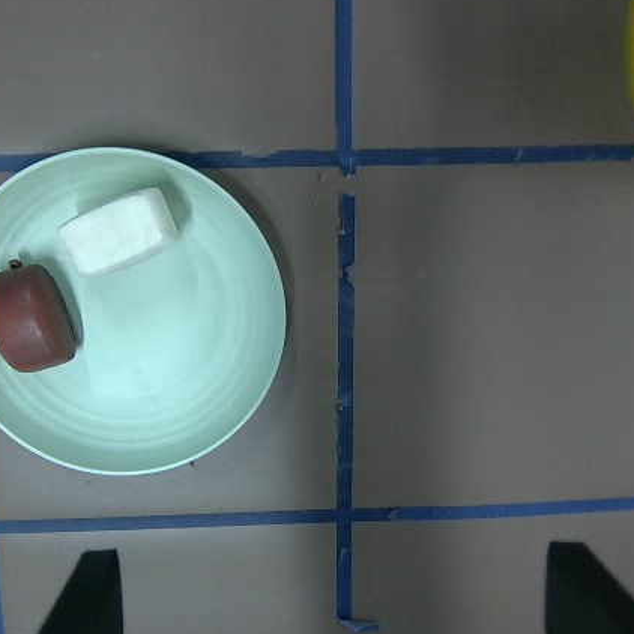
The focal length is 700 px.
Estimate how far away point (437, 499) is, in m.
0.480
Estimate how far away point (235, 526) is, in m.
0.478
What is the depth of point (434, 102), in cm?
42.1
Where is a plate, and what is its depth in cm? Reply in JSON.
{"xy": [178, 329], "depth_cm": 44.2}
